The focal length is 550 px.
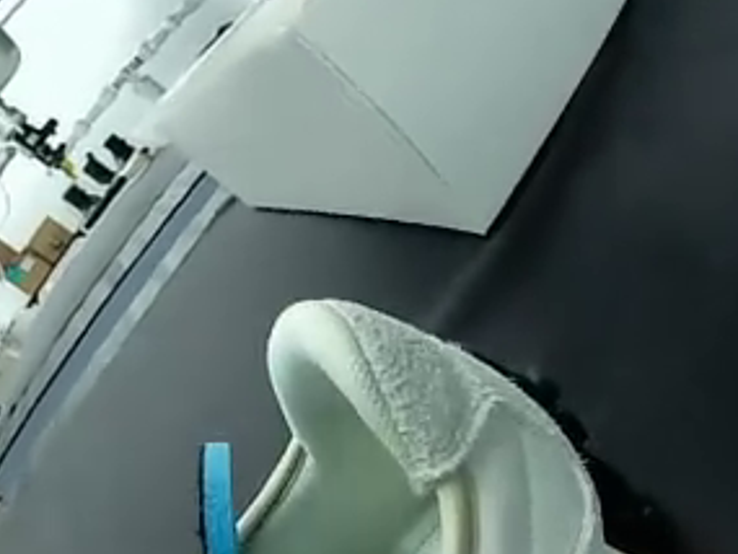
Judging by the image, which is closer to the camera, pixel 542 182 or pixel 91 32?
pixel 542 182

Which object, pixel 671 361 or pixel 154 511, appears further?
pixel 154 511

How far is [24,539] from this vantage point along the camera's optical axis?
0.488 meters

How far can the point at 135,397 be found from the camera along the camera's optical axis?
0.491 m

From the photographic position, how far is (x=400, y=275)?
1.020 ft

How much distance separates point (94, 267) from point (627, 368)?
1.435 meters

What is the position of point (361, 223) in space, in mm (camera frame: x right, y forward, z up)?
(-5, 384, 37)

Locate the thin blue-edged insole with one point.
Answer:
[213, 511]

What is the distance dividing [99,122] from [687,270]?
4.068 metres

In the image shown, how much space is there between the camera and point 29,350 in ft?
4.824

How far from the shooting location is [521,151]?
285 mm

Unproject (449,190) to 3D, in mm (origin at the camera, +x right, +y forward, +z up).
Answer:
(40, 266, 43)

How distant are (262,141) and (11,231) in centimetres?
413.0

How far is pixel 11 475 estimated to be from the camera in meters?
0.902

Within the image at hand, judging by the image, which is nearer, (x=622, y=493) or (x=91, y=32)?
(x=622, y=493)

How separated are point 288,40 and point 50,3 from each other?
15.663 feet

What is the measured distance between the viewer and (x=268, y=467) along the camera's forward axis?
27.5 centimetres

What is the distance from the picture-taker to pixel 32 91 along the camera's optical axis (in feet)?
11.959

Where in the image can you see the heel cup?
(451,511)
